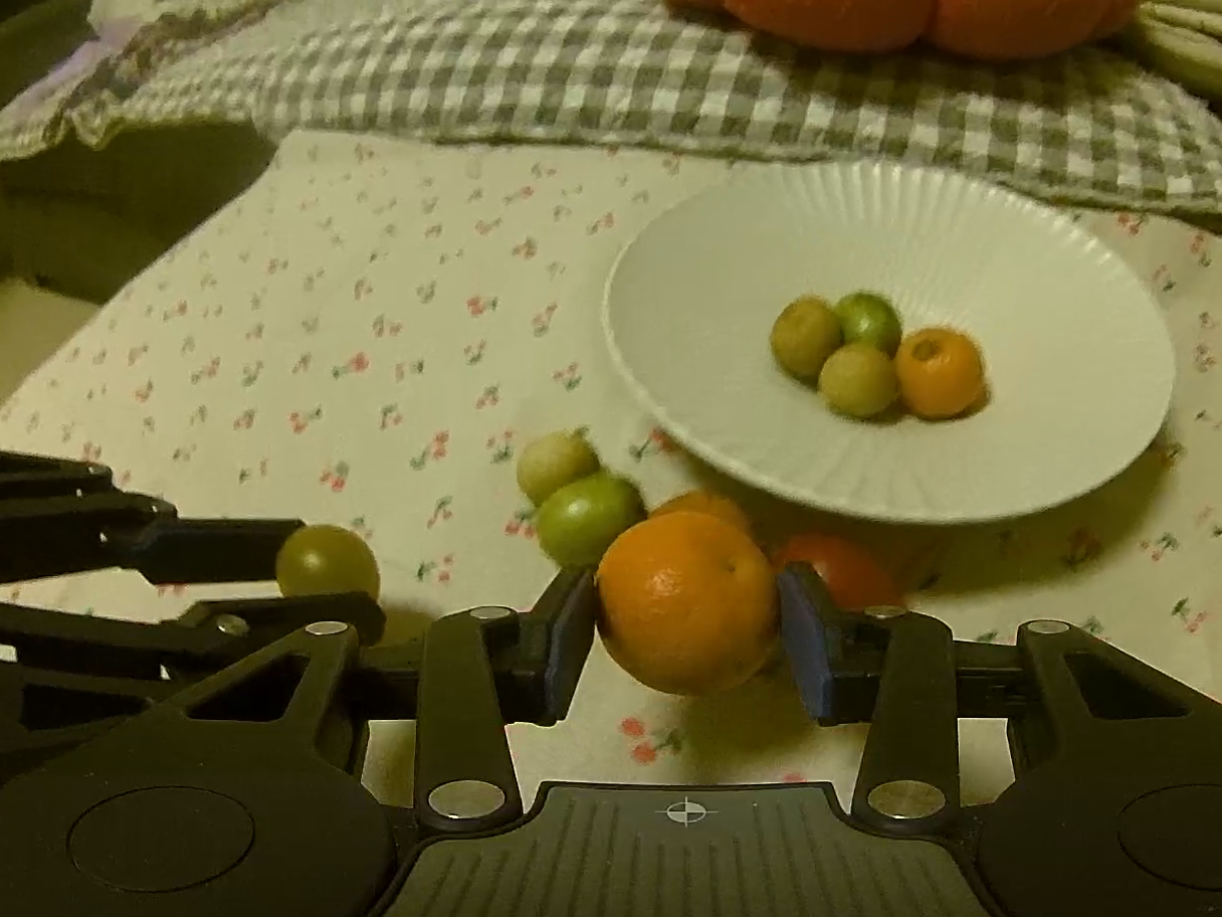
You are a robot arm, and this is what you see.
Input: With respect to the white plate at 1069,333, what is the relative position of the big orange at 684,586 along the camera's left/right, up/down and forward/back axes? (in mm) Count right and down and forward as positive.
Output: -150, 59, -141
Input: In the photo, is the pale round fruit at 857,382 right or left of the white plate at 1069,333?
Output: left
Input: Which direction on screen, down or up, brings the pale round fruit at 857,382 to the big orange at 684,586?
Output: down
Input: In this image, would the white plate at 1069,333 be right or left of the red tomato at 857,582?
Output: right
